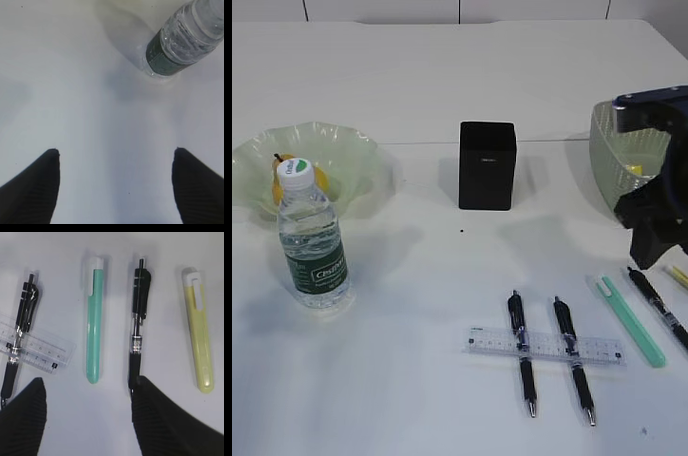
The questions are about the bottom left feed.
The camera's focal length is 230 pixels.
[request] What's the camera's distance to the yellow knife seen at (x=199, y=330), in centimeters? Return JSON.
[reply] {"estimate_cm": 23}
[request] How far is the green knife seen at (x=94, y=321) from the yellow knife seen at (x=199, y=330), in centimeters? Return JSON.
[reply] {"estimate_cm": 10}
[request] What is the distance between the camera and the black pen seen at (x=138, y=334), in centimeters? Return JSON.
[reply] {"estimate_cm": 23}
